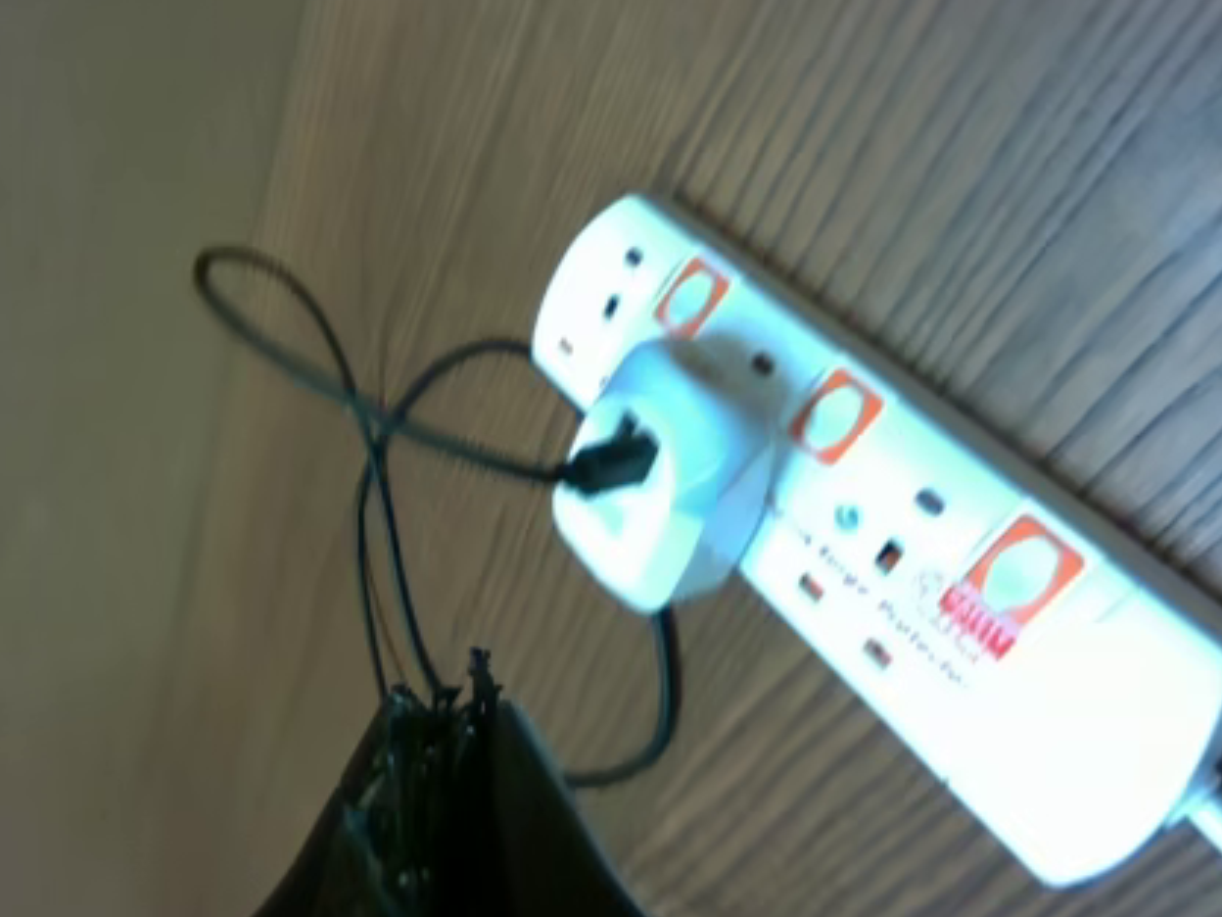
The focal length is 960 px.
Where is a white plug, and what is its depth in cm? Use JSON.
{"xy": [662, 533], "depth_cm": 24.1}
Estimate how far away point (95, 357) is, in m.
0.556
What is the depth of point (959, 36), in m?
0.226
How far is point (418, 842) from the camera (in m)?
0.064
